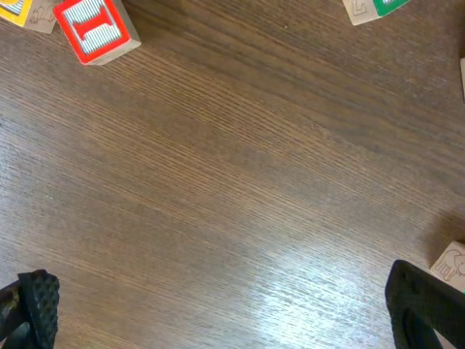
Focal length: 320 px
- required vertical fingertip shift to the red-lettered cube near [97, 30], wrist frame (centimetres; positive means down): -7
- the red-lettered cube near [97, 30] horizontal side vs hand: left
